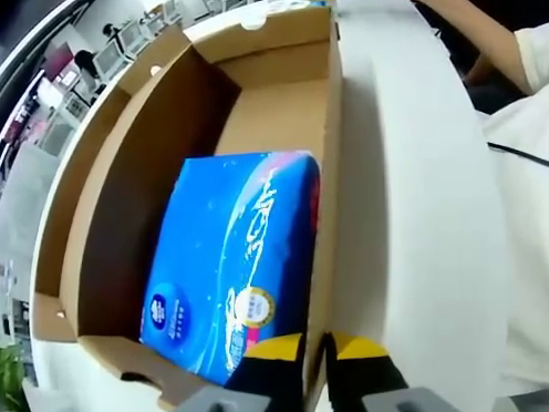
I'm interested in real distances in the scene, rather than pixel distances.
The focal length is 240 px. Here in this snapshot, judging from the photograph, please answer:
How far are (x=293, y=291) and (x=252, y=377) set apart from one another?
0.052 m

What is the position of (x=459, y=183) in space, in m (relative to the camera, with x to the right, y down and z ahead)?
(0.145, -0.023, 0.143)

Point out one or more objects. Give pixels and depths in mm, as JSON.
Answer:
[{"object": "white table", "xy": [416, 207], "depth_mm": 149}]

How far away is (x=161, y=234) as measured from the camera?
14.5cm

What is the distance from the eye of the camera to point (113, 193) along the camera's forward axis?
14.7 centimetres

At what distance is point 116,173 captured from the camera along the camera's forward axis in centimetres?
14.9

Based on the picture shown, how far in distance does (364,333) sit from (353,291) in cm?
3.0

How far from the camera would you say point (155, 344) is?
0.111 m

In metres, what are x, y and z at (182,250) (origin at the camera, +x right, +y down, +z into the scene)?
(-0.055, 0.024, 0.127)

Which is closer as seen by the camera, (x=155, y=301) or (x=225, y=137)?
(x=155, y=301)

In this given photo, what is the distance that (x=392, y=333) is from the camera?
0.121m

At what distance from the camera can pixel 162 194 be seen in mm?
192

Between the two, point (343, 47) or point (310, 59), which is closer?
point (310, 59)

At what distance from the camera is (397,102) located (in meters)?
0.194

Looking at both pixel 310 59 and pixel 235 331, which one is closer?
pixel 235 331

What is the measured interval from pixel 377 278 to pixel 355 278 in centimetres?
1.5

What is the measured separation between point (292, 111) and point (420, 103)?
0.426 feet

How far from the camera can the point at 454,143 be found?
0.517 feet
